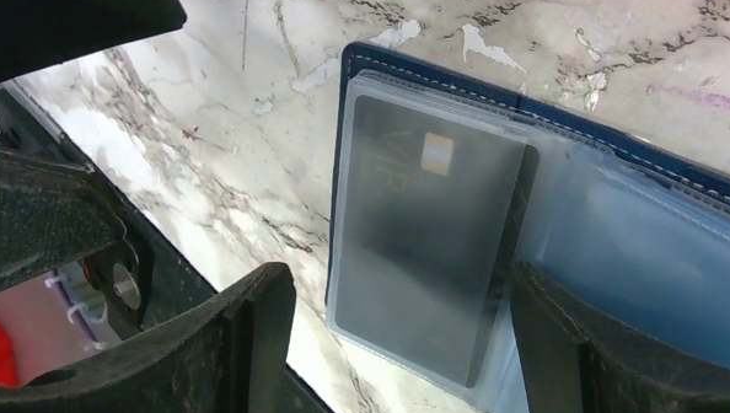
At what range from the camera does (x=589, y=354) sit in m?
0.080

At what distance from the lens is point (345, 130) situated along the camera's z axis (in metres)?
0.161

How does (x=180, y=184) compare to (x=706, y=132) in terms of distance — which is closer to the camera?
(x=706, y=132)

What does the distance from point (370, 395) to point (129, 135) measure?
18.4 centimetres

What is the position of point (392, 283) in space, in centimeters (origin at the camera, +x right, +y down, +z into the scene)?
(0.9, 2.5, 17.2)

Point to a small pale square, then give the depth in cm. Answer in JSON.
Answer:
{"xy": [434, 154], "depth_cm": 14.4}

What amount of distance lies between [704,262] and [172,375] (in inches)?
4.02

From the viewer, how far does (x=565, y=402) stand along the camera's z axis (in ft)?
0.295

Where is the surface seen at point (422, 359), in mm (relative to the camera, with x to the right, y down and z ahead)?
(19, 51, 177)

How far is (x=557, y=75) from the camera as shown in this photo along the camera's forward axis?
12.5 cm

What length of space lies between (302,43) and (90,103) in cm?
18.5

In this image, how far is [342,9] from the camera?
165mm

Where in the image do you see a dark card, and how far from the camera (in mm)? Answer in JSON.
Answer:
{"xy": [424, 240], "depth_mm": 157}

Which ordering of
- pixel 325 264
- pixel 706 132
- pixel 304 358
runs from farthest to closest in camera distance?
1. pixel 304 358
2. pixel 325 264
3. pixel 706 132

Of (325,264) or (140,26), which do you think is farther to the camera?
(325,264)

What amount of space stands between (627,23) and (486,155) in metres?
0.045

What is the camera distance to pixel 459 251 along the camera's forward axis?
0.151 m

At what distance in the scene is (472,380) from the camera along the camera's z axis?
166 millimetres

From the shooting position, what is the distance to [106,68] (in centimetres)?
28.5
